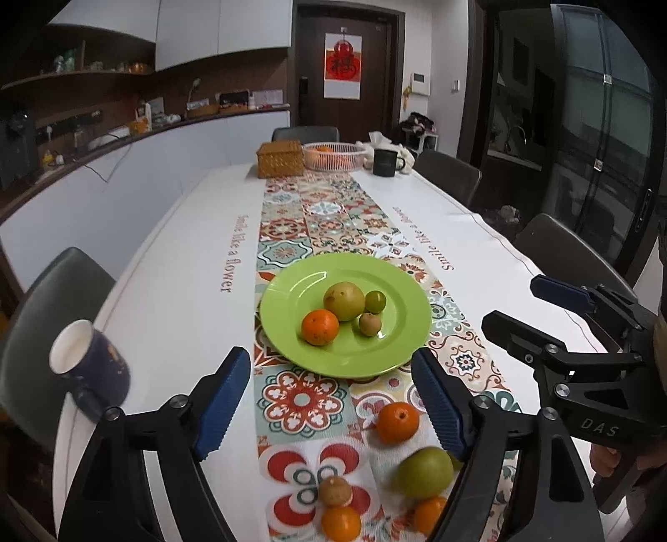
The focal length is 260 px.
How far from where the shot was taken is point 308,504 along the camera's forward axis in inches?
6.22

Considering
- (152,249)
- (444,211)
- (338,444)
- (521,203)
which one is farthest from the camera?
(521,203)

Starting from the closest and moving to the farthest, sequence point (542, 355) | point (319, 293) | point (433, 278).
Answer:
point (542, 355)
point (319, 293)
point (433, 278)

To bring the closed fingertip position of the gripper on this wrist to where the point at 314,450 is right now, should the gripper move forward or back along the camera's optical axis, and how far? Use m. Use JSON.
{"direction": "forward", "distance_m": 0.069}

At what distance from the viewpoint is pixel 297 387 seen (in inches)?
9.94

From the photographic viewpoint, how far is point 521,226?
1.81 metres

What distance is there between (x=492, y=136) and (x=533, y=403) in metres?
2.75

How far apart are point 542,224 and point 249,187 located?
2.714 feet

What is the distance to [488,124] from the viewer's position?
1378 millimetres

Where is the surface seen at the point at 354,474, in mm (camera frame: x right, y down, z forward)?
(22, 170, 182)

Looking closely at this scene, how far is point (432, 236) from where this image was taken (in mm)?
518

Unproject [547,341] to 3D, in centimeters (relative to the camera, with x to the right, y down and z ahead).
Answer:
(10.8, 2.9, 9.1)

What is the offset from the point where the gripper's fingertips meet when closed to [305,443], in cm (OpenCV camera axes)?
(-2.3, 11.4, 7.5)

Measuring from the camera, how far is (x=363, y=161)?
3.018 ft

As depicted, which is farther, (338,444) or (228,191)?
(228,191)

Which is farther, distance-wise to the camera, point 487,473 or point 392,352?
point 392,352

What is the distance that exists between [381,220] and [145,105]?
66.47 inches

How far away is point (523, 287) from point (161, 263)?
0.70m

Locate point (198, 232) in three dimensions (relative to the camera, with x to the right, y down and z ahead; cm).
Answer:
(-29.5, -11.5, 51.1)

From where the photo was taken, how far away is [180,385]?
0.24m

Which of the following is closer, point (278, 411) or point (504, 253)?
point (278, 411)

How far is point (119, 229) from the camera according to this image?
0.90m

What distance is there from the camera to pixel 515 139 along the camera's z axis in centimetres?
198.1

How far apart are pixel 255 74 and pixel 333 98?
736 mm

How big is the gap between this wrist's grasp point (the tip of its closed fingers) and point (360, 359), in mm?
147

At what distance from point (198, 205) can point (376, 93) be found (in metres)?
2.13

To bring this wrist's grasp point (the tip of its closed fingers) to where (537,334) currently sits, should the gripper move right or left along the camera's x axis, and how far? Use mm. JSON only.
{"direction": "right", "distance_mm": 106}
